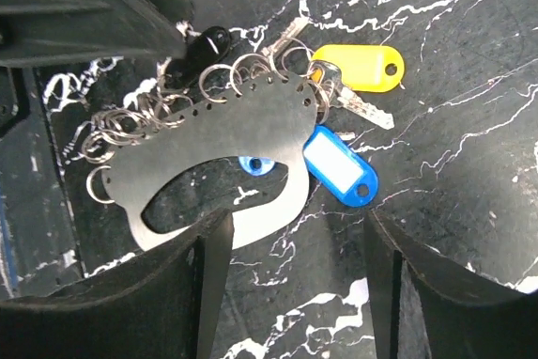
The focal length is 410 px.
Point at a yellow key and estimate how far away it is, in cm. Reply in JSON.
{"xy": [370, 65], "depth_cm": 19.6}
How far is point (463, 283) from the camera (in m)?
0.077
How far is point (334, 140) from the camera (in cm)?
19.9
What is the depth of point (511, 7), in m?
0.179
